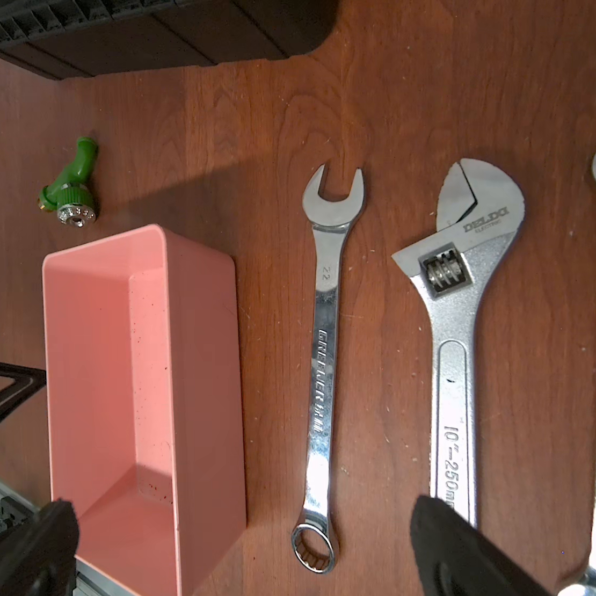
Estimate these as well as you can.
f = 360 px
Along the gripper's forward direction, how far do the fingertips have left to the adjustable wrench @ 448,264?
12.4 cm
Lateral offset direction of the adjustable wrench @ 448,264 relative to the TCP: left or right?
right
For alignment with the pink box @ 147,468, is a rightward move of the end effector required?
nope
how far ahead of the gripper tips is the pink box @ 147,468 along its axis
19.5 cm
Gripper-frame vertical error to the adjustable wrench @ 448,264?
up by 2.5 cm
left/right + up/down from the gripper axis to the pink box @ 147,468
left by 10.6 cm / down by 19.6 cm
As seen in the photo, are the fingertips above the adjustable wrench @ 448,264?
nope
